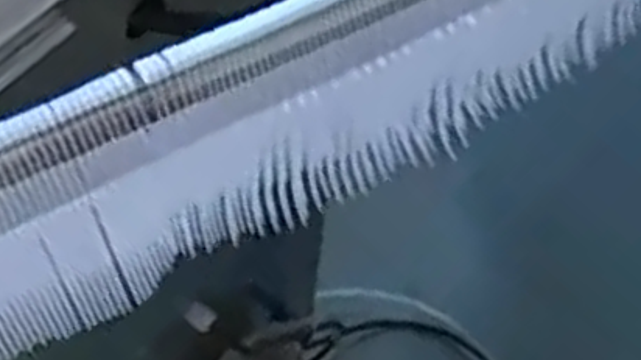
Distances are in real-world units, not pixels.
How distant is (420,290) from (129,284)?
4.061ft

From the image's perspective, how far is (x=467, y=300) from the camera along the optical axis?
1468 mm

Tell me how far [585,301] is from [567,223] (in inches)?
4.36

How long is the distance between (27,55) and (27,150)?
1.084ft

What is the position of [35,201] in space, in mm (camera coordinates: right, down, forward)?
(-58, 4, 224)

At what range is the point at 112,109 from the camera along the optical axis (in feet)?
0.729

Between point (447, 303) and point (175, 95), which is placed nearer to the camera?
point (175, 95)

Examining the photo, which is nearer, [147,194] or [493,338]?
[147,194]

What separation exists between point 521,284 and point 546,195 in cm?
14.4

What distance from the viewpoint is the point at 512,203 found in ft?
4.469

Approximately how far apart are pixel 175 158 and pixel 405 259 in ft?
4.105

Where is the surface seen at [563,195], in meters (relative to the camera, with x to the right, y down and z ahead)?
(0.297, 0.019, 1.318)

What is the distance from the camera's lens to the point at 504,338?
4.770 ft

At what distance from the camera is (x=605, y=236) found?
4.317 feet

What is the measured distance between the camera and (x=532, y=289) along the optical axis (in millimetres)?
1406

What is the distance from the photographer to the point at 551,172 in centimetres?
130.8

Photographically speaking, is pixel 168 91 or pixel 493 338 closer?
pixel 168 91

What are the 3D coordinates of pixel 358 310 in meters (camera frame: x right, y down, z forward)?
(0.050, 0.172, 1.435)

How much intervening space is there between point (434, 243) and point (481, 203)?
97 millimetres

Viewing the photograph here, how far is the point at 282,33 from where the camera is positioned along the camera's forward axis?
23.5 centimetres

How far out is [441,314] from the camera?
142.7cm
